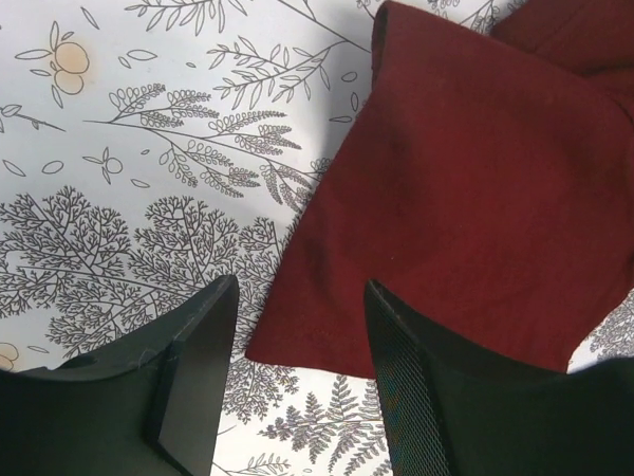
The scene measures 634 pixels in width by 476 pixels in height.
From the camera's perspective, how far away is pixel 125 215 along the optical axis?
15.2 cm

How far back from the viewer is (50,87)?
5.21 inches

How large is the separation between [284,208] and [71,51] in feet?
0.300

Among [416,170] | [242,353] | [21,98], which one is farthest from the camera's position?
[242,353]

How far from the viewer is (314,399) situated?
8.15 inches

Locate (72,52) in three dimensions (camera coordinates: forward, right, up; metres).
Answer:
(0.131, -0.080, 0.061)

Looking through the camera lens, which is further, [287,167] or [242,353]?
[242,353]

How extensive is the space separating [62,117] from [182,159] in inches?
1.62

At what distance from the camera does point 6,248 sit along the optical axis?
14.5 cm

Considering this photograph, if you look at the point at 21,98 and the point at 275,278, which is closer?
the point at 21,98

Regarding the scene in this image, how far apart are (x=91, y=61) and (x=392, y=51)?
0.333 feet

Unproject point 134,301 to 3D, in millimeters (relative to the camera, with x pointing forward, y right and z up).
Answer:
(165, -74, -26)

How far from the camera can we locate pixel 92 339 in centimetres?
16.5

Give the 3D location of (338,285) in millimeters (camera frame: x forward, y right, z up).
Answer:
(186, 10, -21)

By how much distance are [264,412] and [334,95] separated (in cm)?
14.9

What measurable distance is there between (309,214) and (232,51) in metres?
0.068

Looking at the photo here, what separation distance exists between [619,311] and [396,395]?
0.222 metres

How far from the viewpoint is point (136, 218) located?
0.506 feet

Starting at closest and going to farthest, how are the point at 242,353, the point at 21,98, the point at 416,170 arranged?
1. the point at 21,98
2. the point at 416,170
3. the point at 242,353

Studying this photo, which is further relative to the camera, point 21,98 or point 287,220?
point 287,220

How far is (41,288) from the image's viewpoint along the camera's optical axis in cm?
15.3

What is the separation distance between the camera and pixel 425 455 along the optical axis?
0.074 meters

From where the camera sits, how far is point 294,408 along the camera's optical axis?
205 mm
